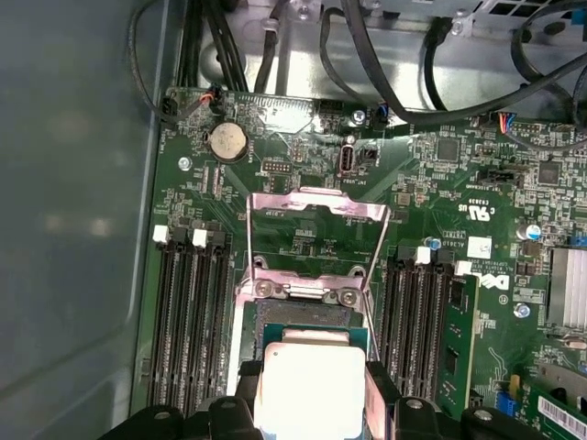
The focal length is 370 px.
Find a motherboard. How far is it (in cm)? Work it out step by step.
Position in the image: (437, 238)
Opposite edges: (148, 250), (579, 271)
Apparent span = √((579 − 148)² + (271 − 250)²) = 432 px
True span ≈ 23.4 cm
Distance = focal length × true span / apparent span = 370 × 23.4 / 432 = 20.0 cm
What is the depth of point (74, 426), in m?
0.15
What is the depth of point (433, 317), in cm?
19.7
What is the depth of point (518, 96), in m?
0.19
